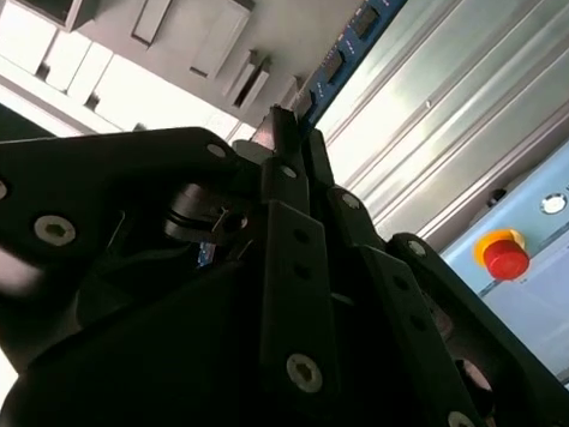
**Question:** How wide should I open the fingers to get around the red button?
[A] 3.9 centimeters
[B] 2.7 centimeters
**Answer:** B

